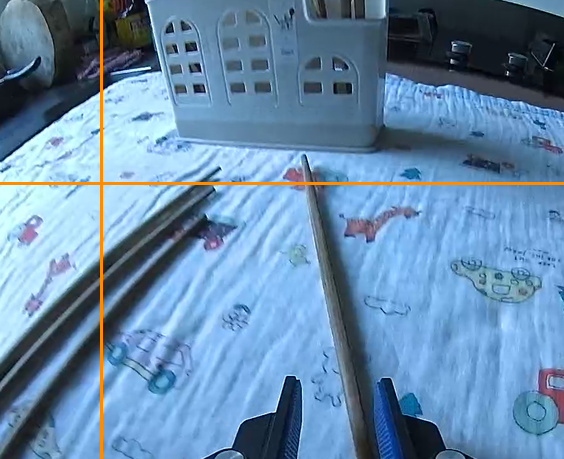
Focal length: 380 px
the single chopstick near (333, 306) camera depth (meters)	0.171
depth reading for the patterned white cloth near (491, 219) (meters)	0.215
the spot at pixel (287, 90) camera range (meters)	0.279
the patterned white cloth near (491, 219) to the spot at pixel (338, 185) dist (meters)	0.103
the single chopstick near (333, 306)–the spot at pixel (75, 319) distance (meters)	0.142
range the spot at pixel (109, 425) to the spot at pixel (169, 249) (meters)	0.107
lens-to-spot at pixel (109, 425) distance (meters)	0.138
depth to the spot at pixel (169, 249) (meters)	0.218
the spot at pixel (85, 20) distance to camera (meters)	0.844
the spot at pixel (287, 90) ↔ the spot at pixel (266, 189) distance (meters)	0.083
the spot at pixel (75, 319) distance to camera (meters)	0.189
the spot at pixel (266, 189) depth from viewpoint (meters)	0.258
